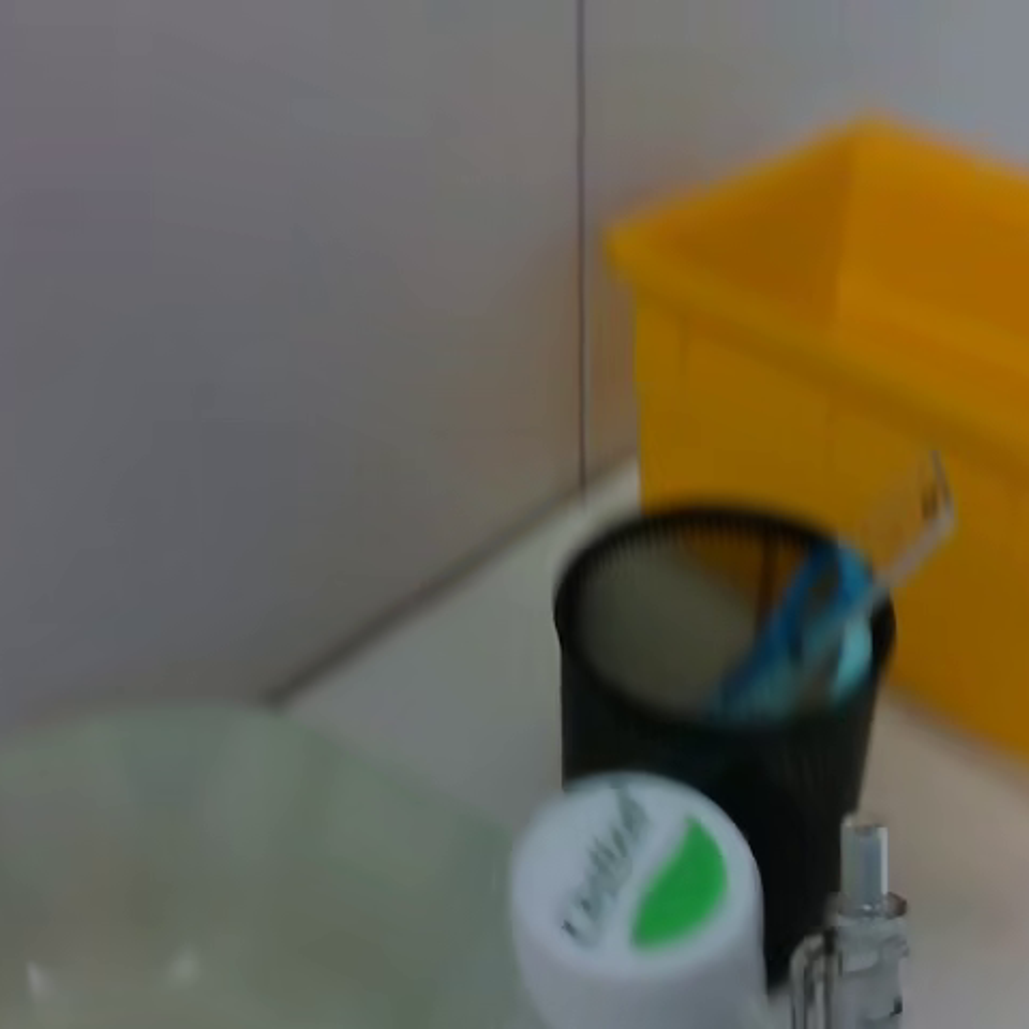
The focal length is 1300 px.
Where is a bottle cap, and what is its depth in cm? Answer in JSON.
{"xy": [637, 888], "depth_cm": 16.9}
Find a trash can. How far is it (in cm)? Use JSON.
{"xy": [993, 427], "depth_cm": 34.6}
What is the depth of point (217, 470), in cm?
37.8
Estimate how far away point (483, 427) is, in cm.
46.3
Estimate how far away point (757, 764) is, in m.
0.290
